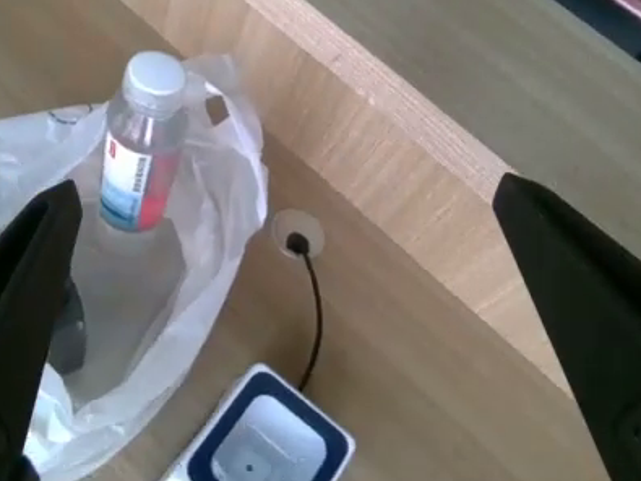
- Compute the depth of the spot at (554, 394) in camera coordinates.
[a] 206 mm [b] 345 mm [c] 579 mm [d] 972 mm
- c
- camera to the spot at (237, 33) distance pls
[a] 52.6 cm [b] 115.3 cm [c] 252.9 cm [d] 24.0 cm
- a
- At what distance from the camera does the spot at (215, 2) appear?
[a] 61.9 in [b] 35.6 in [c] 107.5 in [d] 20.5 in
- d
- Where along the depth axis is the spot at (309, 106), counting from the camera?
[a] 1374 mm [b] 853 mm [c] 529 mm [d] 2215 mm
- c
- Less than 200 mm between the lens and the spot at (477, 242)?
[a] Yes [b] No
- b
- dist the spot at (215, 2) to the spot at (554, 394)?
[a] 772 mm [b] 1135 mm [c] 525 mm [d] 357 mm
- c
